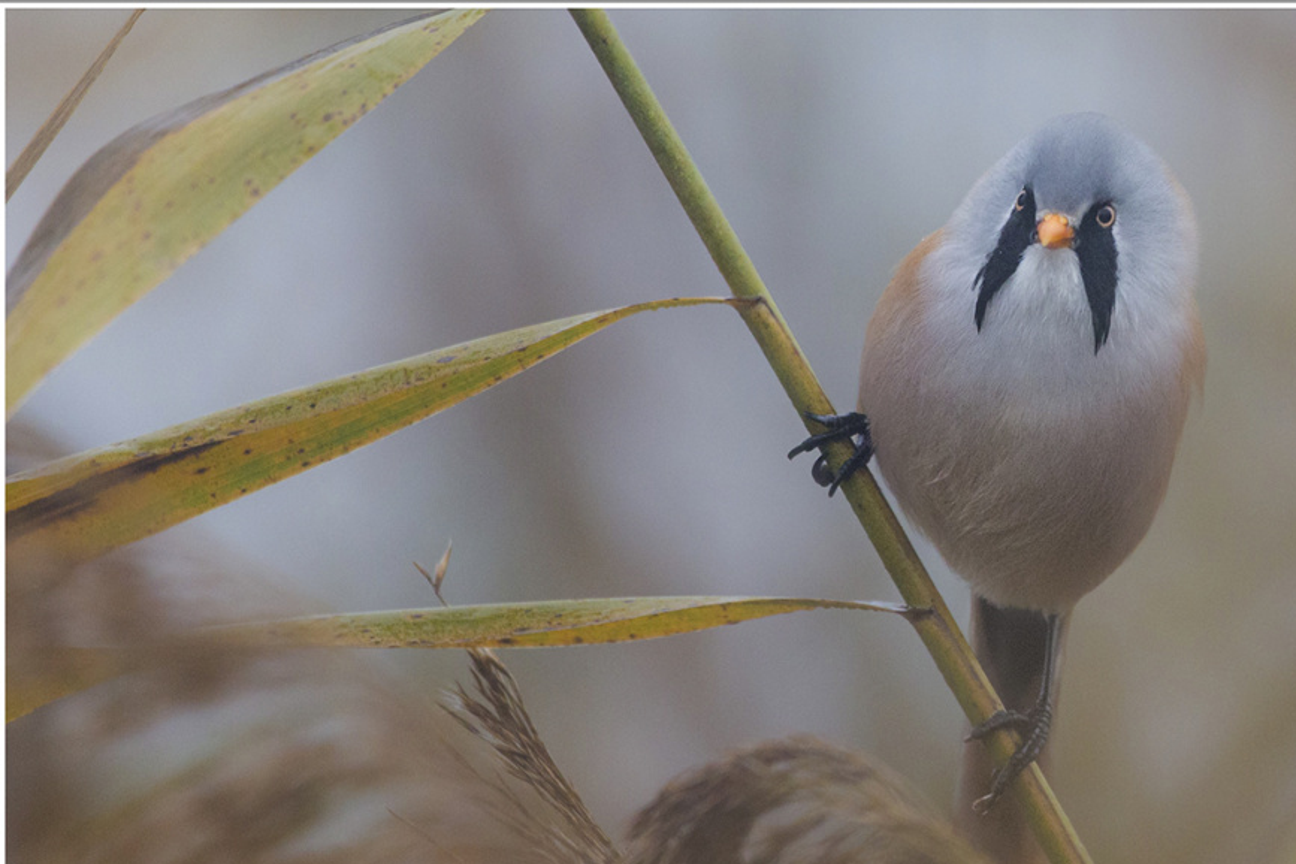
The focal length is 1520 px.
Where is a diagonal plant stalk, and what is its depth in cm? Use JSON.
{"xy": [878, 511], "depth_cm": 19.5}
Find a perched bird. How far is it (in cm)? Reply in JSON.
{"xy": [1036, 395], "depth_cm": 20.5}
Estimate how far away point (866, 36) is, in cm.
23.7
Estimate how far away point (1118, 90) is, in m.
0.241
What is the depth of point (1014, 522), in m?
0.220
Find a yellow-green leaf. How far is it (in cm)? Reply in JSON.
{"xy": [531, 625], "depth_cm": 16.3}
